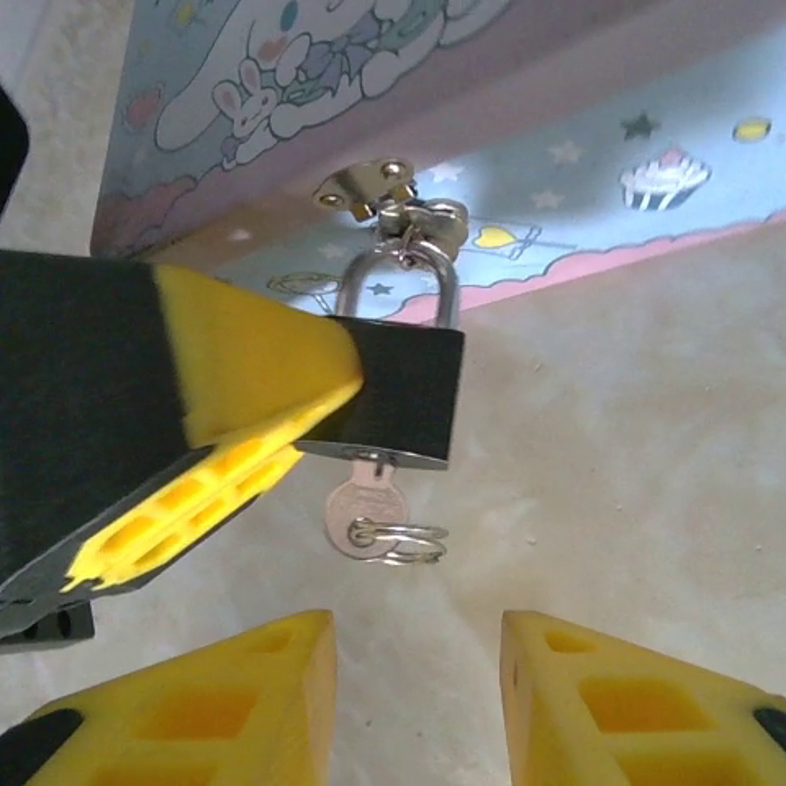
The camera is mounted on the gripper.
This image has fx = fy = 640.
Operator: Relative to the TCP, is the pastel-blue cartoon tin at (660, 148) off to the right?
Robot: yes
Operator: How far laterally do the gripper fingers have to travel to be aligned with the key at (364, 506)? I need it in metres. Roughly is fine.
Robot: left 0.01 metres
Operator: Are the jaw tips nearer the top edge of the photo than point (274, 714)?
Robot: yes
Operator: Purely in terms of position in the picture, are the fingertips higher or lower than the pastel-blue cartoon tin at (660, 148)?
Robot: lower
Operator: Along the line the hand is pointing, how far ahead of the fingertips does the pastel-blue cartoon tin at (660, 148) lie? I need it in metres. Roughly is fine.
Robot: ~0.06 metres
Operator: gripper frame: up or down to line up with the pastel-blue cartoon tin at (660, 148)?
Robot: up
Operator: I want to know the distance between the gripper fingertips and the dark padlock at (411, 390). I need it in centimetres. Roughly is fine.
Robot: ~5 centimetres
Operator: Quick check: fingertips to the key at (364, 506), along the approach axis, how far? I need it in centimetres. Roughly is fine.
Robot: ~4 centimetres
